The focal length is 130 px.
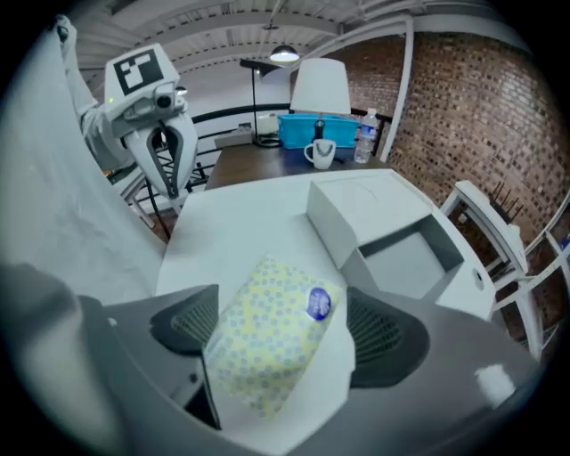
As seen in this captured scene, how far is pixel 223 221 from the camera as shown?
0.935ft

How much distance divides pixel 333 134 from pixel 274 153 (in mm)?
334

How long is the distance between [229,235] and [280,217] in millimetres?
112

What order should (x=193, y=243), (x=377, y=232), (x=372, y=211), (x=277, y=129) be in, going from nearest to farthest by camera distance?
(x=377, y=232) → (x=372, y=211) → (x=193, y=243) → (x=277, y=129)

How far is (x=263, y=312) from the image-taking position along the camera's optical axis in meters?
0.098

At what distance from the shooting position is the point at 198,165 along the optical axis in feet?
5.372

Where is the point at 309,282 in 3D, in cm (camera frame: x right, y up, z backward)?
(2.3, -5.4, -11.8)

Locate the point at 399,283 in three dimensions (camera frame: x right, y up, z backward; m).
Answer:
(0.191, -0.099, -0.174)

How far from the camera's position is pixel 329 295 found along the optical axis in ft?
0.365

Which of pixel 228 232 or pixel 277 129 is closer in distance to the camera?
pixel 228 232

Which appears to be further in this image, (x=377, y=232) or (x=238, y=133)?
(x=238, y=133)

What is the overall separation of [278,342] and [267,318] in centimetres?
2.1

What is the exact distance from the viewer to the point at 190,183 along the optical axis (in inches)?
61.20

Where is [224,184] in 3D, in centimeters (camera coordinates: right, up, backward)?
(-19.4, 12.9, -40.5)

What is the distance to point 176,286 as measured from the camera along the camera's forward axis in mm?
181

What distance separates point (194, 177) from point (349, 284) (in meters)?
2.194

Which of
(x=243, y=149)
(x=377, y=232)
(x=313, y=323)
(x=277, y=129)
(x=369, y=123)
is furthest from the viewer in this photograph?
(x=277, y=129)

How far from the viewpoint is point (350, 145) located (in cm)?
66.5

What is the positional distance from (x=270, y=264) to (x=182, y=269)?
19.1cm

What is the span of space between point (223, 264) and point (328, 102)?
51.0cm

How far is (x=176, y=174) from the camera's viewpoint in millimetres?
133

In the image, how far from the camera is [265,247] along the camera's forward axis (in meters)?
0.237

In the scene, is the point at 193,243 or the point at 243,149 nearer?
the point at 193,243
